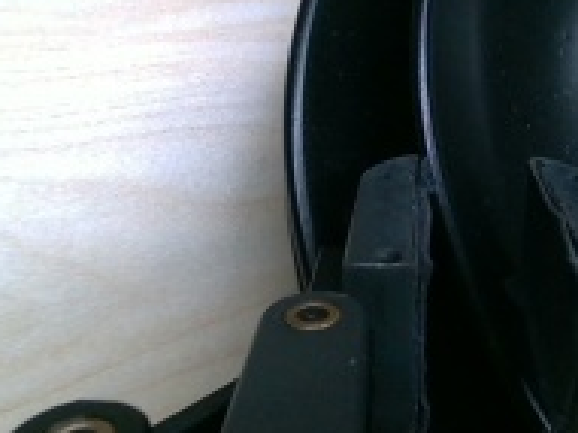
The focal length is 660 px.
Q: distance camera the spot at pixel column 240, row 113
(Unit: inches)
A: 6.0 inches.
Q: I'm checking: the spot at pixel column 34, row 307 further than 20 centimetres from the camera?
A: No.
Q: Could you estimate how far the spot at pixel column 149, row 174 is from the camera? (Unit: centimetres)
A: 14.4 centimetres.
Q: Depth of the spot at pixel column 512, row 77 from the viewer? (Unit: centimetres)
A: 12.7 centimetres.
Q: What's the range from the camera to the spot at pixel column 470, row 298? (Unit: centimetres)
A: 8.9 centimetres.
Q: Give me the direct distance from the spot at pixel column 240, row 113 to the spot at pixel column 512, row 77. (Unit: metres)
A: 0.062 metres.
